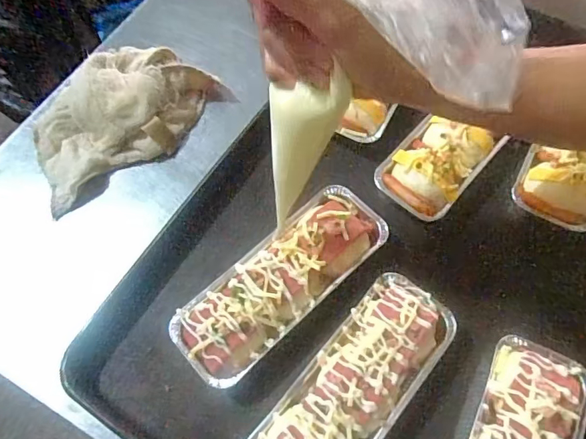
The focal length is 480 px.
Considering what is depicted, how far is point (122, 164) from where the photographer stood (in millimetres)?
494

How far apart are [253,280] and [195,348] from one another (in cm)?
7.2

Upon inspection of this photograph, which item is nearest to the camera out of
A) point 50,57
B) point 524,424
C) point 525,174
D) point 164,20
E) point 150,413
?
point 524,424

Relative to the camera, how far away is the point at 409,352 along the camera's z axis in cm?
37.0

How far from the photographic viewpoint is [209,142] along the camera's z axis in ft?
1.667

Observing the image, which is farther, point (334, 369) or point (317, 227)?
point (317, 227)

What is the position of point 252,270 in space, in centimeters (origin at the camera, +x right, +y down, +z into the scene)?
(-3.4, 4.3, 39.9)

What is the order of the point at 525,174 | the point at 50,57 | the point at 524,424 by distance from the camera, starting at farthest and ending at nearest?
the point at 50,57
the point at 525,174
the point at 524,424

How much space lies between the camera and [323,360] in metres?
0.384

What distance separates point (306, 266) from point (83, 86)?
29.8 cm

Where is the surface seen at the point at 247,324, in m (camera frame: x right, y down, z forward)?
(-0.036, 0.084, 0.380)

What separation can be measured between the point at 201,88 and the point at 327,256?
24.5cm

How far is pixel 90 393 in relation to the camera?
0.374 m

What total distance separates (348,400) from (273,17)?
0.267 metres

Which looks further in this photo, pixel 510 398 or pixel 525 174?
pixel 525 174

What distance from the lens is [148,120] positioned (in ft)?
1.606

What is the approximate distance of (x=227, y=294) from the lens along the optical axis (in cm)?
39.9

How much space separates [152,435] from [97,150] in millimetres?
287

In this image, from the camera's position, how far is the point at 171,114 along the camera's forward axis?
50.3 centimetres

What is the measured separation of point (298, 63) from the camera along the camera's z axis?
0.286 meters

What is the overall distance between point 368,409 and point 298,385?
6.1 cm

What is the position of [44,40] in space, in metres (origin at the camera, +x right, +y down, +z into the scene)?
(-0.584, -0.420, 1.118)

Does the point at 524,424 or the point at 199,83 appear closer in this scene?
the point at 524,424
